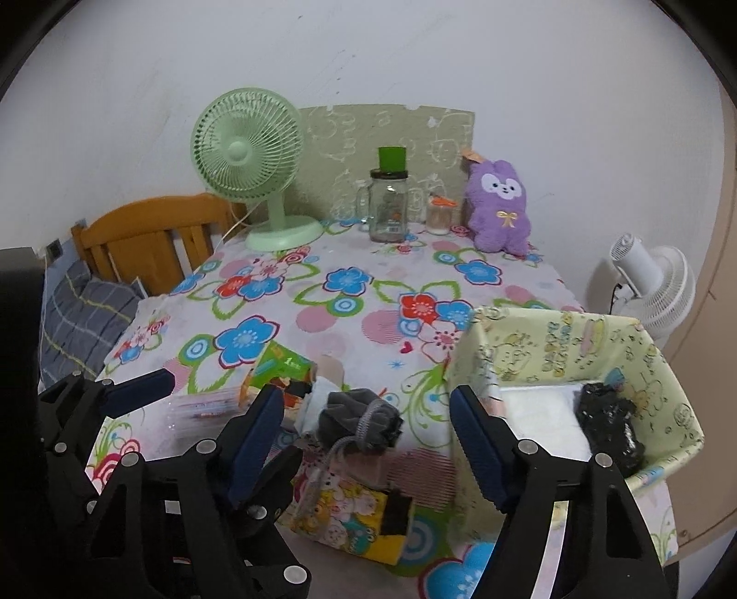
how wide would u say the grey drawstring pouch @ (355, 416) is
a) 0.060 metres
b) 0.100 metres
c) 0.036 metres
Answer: a)
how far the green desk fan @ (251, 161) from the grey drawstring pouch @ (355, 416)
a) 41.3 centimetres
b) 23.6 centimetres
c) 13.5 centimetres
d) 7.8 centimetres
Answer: a)
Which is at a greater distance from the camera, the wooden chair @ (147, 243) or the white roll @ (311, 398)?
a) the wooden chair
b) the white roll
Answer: a)
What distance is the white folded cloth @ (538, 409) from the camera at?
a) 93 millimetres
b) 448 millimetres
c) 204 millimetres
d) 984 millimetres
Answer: c)
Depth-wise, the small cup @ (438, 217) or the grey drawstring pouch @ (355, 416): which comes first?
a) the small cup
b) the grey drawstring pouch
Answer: b)
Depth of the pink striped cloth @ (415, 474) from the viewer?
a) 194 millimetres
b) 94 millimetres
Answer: a)
